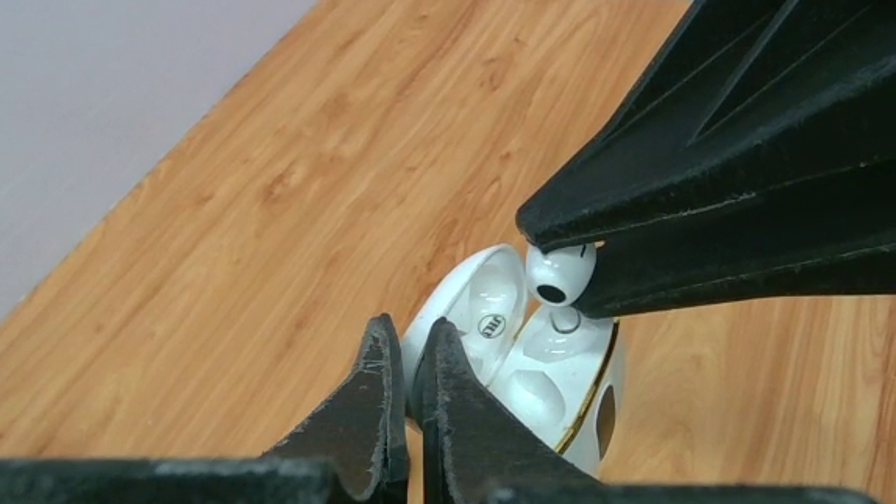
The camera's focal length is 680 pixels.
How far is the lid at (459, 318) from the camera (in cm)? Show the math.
True size ≈ 2.2 cm
Edge pixels: (428, 298), (508, 350)
Size in the image = √((508 − 428)² + (350 − 298)²) = 95 px
Distance from the camera = focal length × true size ÷ size in the image = 680 × 2.2 ÷ 95 = 15.7 cm
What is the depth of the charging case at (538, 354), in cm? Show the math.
True size ≈ 4.8 cm
Edge pixels: (425, 303), (621, 392)
Size in the image = √((621 − 425)² + (392 − 303)²) = 215 px
Distance from the camera = focal length × true size ÷ size in the image = 680 × 4.8 ÷ 215 = 15.2 cm
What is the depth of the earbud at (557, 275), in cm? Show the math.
True size ≈ 1.3 cm
Edge pixels: (526, 275), (590, 275)
Size in the image = 590 − 526 = 64 px
Distance from the camera = focal length × true size ÷ size in the image = 680 × 1.3 ÷ 64 = 13.8 cm
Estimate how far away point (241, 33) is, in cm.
73.0
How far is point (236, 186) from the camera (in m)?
0.632
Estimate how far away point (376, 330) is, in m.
0.133
